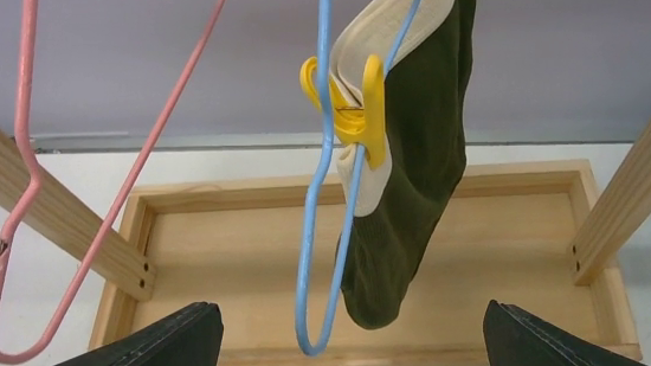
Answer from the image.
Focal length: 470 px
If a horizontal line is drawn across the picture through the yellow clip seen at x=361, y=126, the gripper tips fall below it.
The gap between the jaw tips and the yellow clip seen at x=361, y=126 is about 8.5 centimeters.
